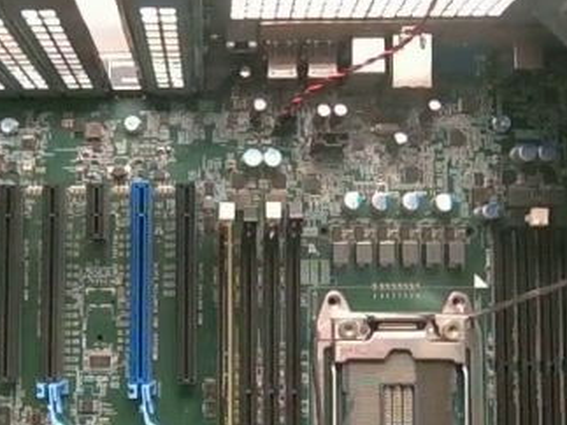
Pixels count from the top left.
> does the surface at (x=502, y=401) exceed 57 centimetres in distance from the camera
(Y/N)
N
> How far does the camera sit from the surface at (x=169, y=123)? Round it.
13 inches
